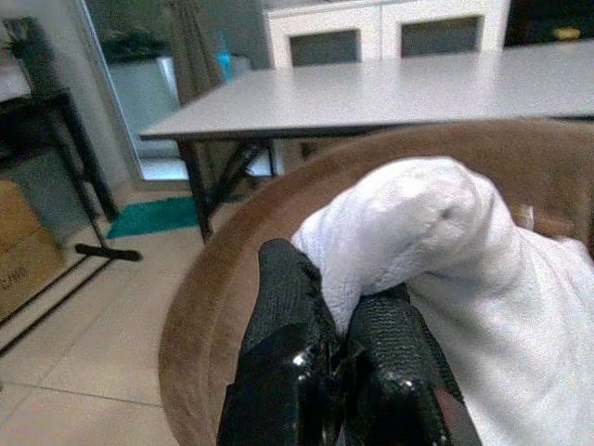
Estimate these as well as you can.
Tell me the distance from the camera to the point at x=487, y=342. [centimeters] approximately 9.7 cm
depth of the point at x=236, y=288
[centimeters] approximately 46.0 cm
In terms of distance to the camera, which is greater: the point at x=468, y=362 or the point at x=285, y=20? the point at x=285, y=20
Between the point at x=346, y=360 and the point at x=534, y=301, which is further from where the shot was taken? the point at x=534, y=301
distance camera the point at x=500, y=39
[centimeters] approximately 104.6 cm
